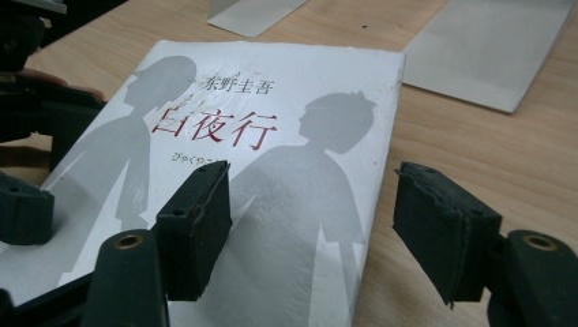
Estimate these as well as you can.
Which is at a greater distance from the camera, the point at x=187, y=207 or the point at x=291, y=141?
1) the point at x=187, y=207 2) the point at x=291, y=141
2
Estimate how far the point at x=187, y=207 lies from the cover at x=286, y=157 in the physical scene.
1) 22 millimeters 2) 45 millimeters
2
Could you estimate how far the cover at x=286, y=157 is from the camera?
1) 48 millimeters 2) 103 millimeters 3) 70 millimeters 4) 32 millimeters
2
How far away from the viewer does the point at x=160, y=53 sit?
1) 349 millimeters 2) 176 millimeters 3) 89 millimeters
2
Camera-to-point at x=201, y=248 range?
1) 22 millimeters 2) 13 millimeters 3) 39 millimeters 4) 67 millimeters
4
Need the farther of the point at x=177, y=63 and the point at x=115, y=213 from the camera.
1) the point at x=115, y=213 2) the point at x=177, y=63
2
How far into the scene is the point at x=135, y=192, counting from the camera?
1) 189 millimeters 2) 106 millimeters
2
